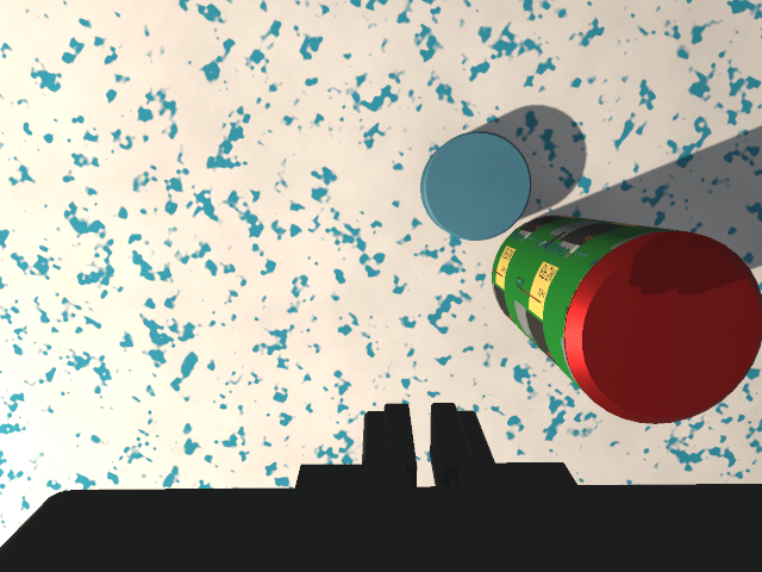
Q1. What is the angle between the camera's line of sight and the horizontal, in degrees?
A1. about 80 deg

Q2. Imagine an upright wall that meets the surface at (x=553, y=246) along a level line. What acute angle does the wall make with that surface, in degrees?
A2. about 0 deg

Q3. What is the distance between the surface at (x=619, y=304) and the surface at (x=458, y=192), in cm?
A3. about 11.1 cm

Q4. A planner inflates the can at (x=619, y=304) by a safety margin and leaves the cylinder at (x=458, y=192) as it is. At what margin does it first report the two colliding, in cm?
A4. about 0.6 cm

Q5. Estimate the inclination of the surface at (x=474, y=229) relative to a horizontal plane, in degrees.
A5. about 0 deg

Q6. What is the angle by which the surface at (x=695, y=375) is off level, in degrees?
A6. about 0 deg

